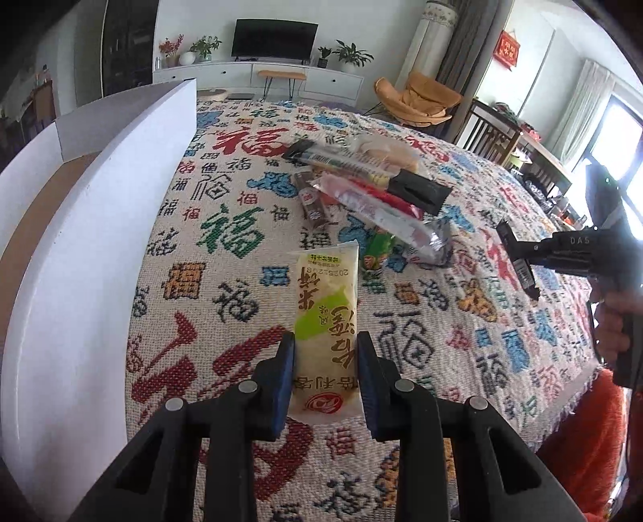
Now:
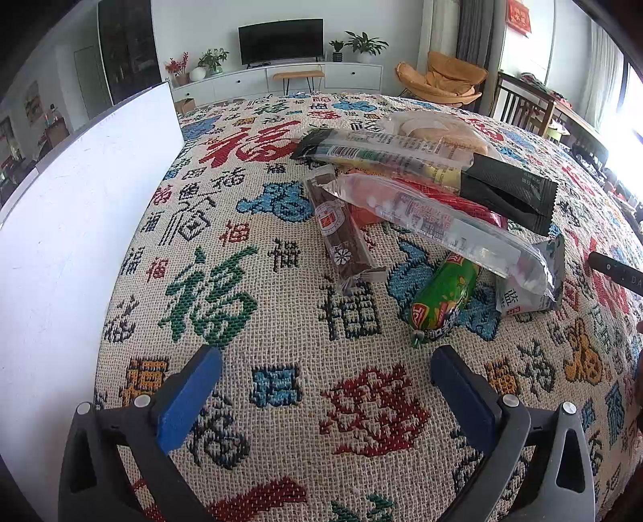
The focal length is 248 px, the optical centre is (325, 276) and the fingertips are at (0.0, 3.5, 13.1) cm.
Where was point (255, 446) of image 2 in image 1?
[262, 306]
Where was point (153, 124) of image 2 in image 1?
[184, 113]
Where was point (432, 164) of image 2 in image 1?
[373, 172]
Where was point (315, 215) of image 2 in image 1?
[299, 194]
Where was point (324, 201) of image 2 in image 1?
[305, 187]
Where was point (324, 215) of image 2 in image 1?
[305, 194]
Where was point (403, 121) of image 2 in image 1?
[363, 142]
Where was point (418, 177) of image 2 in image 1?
[364, 179]
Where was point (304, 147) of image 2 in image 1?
[292, 151]
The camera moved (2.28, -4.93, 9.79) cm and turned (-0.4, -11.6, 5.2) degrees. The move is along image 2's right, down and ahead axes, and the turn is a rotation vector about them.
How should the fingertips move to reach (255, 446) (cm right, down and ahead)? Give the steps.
In image 1: (262, 306)
Lens distortion: too large to triangulate
Depth ≈ 8.5 cm
Right of the camera ≈ -3.0 cm
Down from the camera ≈ 7.3 cm
From the fingertips = (right, down, depth) − fingertips = (-3.0, 7.3, 8.5) − (0.0, 3.5, 13.1) = (-3.0, 3.8, -4.6) cm
Is that point where the fingertips would close? no
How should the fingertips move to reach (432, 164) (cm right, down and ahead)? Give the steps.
In image 1: (373, 172)
Lens distortion: too large to triangulate
Depth ≈ 13.7 cm
Right of the camera ≈ 6.9 cm
Down from the camera ≈ -7.2 cm
From the fingertips = (right, down, depth) − fingertips = (6.9, -7.2, 13.7) − (0.0, 3.5, 13.1) = (6.9, -10.7, 0.6) cm
Is that point where the fingertips would close? no
